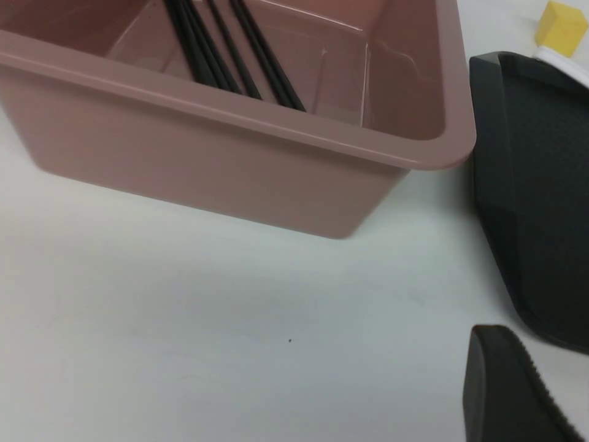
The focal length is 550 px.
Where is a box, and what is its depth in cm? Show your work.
Pixel: (222, 154)
Edges: (9, 119), (473, 119)
Size in pixels = 473 − 9 = 464 px
Real size ≈ 19.8 cm
Distance from the camera = focal length × real size / size in pixels = 550 × 19.8 / 464 = 23.5 cm
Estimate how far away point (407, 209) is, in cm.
32.2
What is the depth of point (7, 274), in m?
0.229
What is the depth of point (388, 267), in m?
0.286
